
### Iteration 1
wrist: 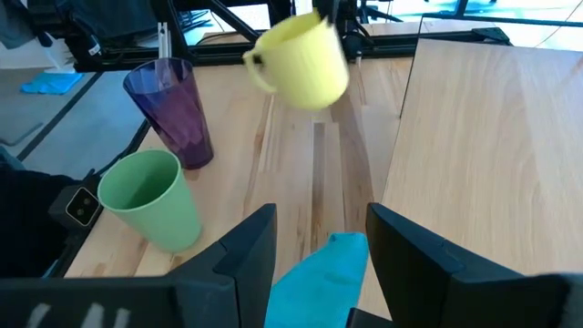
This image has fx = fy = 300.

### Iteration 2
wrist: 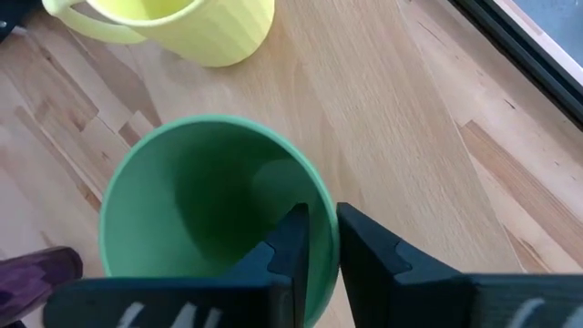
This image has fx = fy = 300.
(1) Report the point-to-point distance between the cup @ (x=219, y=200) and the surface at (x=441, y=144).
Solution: 14.9 centimeters.
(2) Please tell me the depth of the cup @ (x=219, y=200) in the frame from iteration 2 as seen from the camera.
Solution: 16.5 centimeters.
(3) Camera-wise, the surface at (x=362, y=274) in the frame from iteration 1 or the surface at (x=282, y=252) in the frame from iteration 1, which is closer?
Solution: The surface at (x=362, y=274) in the frame from iteration 1.
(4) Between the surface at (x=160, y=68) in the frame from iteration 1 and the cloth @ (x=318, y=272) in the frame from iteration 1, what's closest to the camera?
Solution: The cloth @ (x=318, y=272) in the frame from iteration 1.
